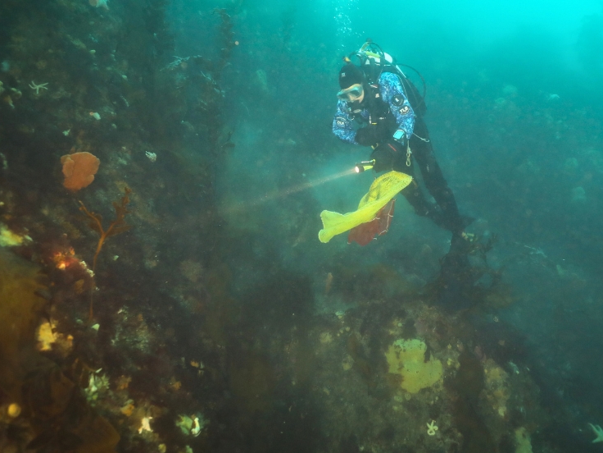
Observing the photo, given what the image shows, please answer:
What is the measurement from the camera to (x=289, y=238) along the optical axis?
769cm

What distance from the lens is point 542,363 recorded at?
24.5 feet

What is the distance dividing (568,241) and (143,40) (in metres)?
14.5

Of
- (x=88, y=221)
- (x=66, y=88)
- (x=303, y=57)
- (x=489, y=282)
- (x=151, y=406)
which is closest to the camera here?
(x=151, y=406)

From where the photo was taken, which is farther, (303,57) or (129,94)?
(303,57)

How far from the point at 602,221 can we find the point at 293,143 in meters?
11.7

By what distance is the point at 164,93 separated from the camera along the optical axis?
7205 mm

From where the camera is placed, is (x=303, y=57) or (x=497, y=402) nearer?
(x=497, y=402)

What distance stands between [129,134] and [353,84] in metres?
4.06

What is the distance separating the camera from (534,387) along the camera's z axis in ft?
18.5

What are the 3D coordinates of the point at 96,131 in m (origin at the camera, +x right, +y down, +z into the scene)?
(-3.28, -1.52, 4.94)

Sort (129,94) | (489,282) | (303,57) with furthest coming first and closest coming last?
(303,57) → (489,282) → (129,94)

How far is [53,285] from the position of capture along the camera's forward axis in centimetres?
317

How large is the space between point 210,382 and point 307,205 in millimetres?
5270

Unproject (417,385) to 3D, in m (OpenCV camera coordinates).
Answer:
(1.88, 2.55, 5.10)

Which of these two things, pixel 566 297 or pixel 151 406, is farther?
pixel 566 297

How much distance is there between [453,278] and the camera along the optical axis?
241 inches

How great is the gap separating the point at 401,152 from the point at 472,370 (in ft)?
12.6

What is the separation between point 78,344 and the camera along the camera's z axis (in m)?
3.10

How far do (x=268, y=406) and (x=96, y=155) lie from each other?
182 inches

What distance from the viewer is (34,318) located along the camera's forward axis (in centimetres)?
288

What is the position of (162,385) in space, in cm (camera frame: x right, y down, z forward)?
(-154, 176, 353)

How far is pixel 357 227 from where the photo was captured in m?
6.12
